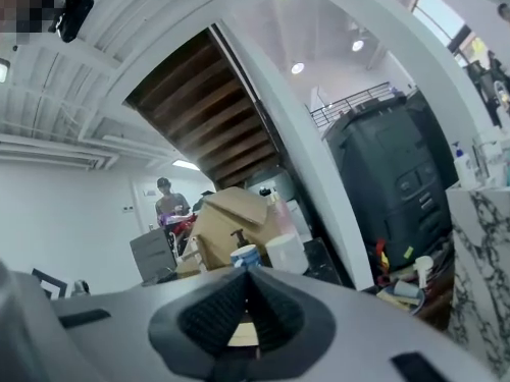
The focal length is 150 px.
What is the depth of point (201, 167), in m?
2.417
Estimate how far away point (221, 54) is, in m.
1.284
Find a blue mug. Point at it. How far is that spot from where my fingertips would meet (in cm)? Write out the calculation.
Where the fingertips would meet: at (238, 260), depth ≈ 10.7 cm
Blue mug: at (244, 257), depth ≈ 36.7 cm
Ahead = object depth - fingertip depth = 36.7 - 10.7 = 26.0 cm
Right of the fingertips ≈ -0.2 cm
Down from the fingertips ≈ 12.2 cm
Straight-line distance = √(ahead² + right² + down²) = √(26.0² + (-0.2)² + 12.2²) = 28.7 cm
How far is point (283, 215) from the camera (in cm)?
49.2
